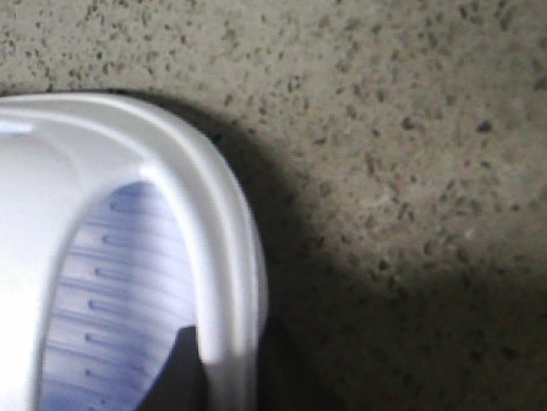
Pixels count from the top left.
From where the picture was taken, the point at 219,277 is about one hundred millimetres away.
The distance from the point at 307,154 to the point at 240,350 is fifty-one millimetres.
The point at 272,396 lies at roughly eighty-eight millimetres from the camera.
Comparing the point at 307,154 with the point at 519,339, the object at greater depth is the point at 307,154.
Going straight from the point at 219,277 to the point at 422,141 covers forty-nine millimetres.
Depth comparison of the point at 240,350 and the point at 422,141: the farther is the point at 422,141.
